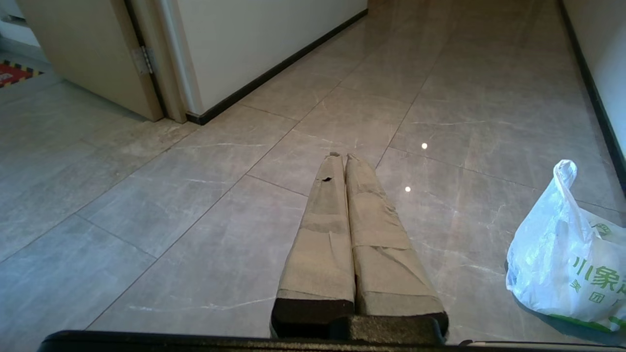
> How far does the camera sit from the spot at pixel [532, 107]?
It's about 5.2 ft away.
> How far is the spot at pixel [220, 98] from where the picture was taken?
The spot at pixel [220, 98] sits about 4.8 ft away.
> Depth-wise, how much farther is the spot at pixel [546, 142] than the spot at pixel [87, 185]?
Close to 0.8 ft.
